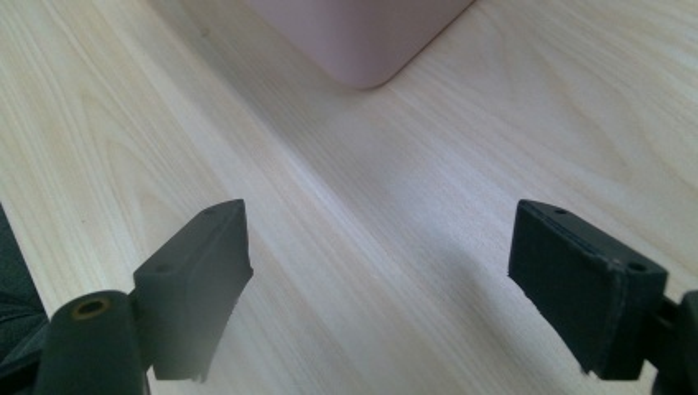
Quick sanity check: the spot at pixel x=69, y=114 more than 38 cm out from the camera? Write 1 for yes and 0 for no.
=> 0
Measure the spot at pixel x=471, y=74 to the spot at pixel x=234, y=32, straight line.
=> The distance is about 13.1 cm.
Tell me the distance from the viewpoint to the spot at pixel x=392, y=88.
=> Depth: 17.3 cm.
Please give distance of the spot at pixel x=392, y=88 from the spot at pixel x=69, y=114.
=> About 18.8 cm.
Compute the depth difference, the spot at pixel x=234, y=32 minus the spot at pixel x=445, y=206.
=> The spot at pixel x=234, y=32 sits 4.7 cm further back.
